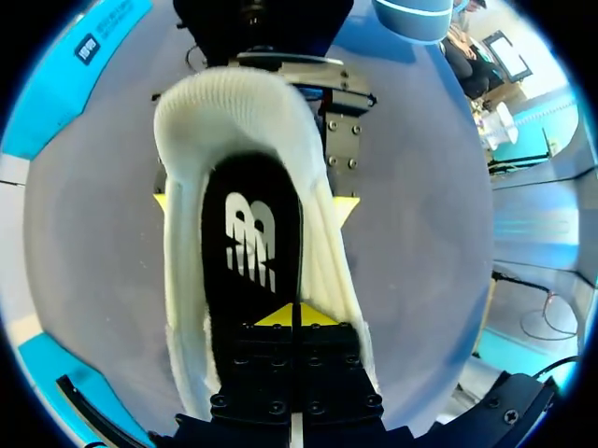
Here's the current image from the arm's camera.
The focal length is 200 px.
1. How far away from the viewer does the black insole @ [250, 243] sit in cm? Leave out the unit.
10.8
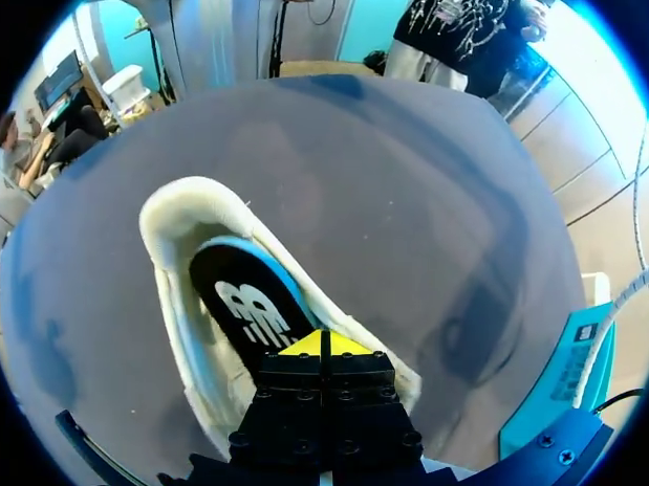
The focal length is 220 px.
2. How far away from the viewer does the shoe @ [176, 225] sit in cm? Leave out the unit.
7.8
